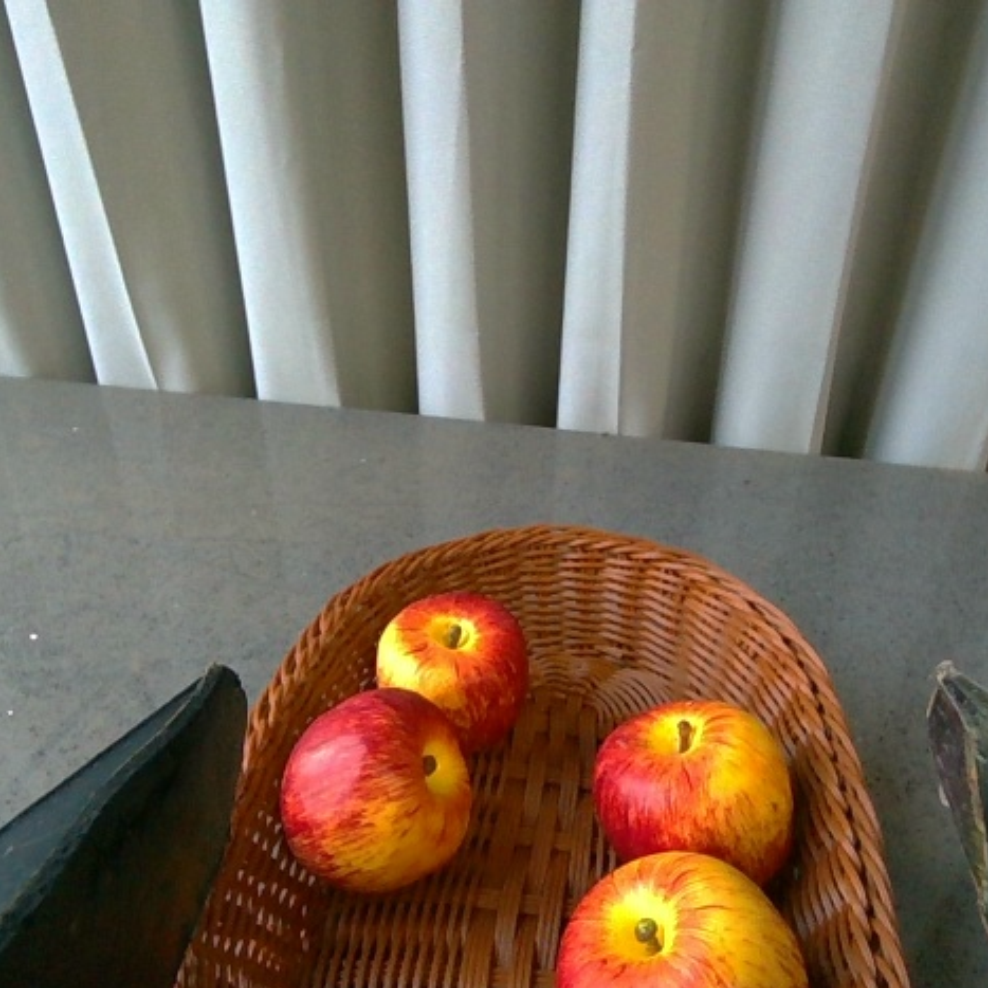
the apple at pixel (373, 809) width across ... 7.2 centimeters
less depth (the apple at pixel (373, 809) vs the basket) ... the apple
